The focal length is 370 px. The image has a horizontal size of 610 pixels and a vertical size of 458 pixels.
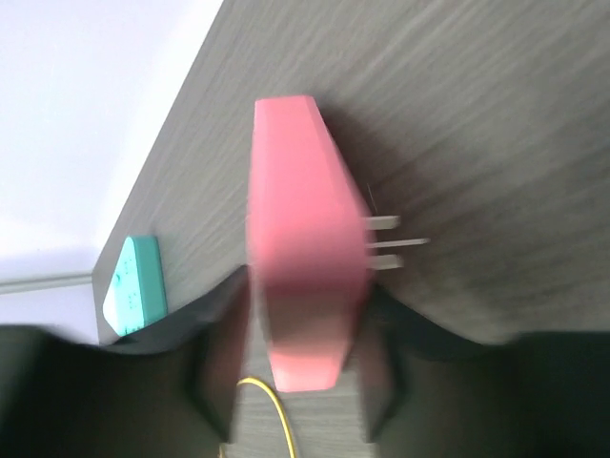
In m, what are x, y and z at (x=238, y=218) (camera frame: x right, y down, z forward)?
(-0.052, -0.008, 0.286)

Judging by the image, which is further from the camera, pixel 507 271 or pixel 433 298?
pixel 433 298

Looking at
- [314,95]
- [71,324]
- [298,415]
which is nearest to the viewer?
[314,95]

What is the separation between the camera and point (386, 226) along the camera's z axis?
0.152 metres

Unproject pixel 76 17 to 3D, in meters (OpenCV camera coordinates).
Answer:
(-0.177, -0.162, 0.284)

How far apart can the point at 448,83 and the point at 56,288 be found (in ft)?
3.387

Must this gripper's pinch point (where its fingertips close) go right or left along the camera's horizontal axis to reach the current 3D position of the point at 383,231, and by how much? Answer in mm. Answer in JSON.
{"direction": "right", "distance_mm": 39}

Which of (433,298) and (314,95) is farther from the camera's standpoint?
(314,95)

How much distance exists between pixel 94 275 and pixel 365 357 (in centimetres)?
91.8

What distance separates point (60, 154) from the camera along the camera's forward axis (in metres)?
0.441

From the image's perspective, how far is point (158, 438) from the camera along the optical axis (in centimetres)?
6.6

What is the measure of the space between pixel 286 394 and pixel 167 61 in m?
0.309

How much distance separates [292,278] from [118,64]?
0.334m

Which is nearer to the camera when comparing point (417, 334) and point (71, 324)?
point (417, 334)

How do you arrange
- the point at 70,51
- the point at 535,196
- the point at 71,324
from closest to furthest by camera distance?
the point at 535,196, the point at 70,51, the point at 71,324

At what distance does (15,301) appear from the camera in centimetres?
85.6

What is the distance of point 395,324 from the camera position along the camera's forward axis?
0.086 metres

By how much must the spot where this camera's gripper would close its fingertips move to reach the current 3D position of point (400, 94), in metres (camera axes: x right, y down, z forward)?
(0.044, -0.077, 0.015)

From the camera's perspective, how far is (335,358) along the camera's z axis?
0.472 ft

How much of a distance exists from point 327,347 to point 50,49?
13.27 inches

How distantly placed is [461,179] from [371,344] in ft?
0.252

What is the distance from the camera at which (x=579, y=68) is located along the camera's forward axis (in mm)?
112

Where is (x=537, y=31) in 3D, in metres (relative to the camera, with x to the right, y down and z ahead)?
(0.075, -0.064, 0.120)

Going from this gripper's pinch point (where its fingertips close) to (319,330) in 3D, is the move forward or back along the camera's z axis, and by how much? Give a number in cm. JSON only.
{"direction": "back", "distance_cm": 2.8}

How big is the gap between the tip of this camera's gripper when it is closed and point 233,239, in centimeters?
15.6

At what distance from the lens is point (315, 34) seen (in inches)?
8.06

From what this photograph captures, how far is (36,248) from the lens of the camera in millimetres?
703
